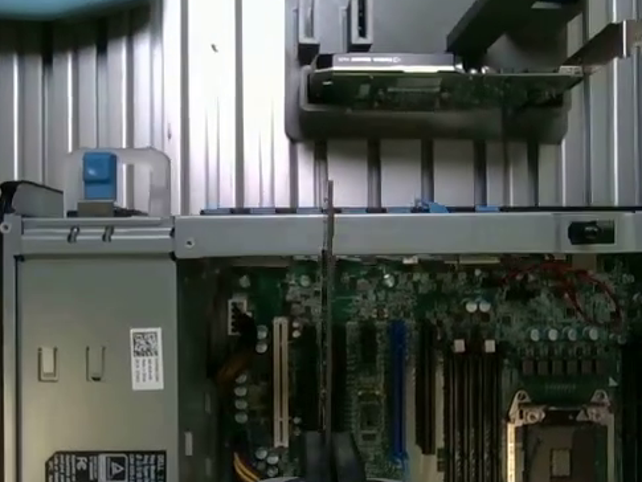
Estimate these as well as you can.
Q1. Give me the depth of the surface at <327, 130>. [centimetres] Just the number.
A1. 38.2

Q2. Where along the depth axis is the surface at <262, 201>, counting from the camera? [centimetres] Just the number.
A2. 38.3

Q3. distance from camera to the surface at <277, 50>? [centimetres] Just the number.
A3. 38.4

